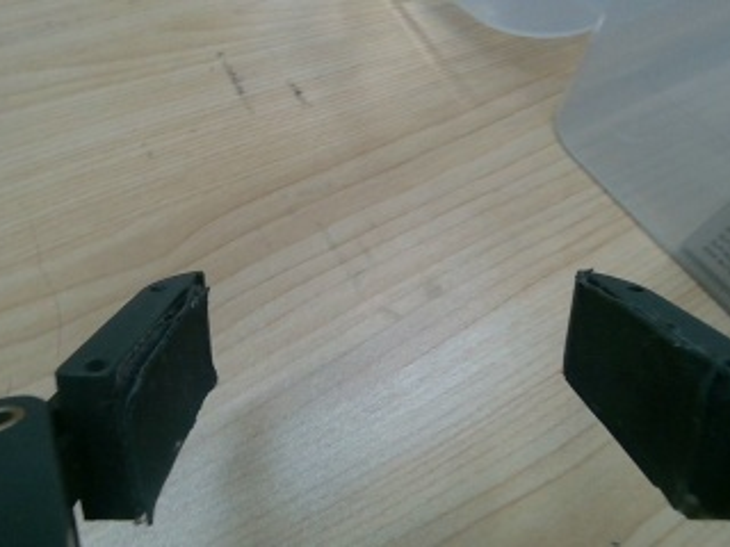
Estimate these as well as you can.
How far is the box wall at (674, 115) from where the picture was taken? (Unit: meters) ~0.152m
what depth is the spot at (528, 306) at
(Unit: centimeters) ~15.7cm
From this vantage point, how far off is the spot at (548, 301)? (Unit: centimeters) ~15.8cm
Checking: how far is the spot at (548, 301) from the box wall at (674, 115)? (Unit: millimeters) ~66mm
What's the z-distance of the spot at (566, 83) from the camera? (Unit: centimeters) ~21.2cm
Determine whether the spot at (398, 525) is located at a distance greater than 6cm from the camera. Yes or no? yes
